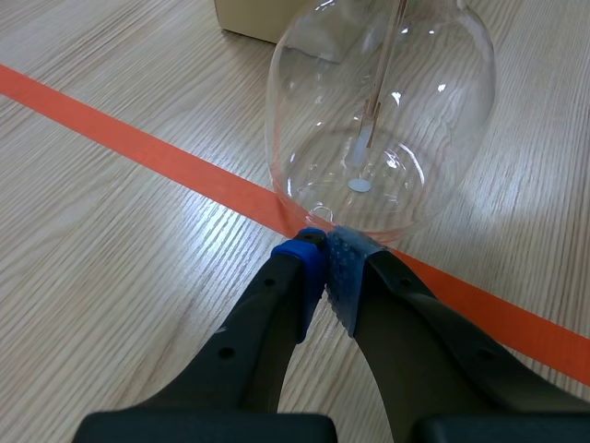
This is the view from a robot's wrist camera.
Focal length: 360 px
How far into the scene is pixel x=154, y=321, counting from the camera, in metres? 0.163
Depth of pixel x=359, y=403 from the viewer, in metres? 0.145
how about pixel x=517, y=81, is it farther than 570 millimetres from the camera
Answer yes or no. No
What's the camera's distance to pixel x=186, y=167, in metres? 0.206
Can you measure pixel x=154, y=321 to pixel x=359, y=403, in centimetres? 9.6
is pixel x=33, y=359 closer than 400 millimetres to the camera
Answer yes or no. Yes
